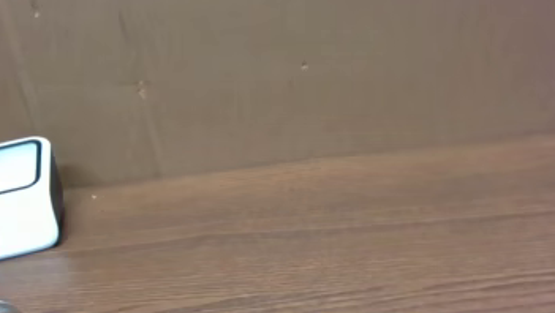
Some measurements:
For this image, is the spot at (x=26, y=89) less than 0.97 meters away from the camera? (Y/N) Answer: Y
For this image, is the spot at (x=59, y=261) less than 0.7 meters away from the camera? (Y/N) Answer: Y
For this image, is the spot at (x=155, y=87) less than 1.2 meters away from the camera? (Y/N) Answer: Y
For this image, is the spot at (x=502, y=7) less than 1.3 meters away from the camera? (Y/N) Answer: Y
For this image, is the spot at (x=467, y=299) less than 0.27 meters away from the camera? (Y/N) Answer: N
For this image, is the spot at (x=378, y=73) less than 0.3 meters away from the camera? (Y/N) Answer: N
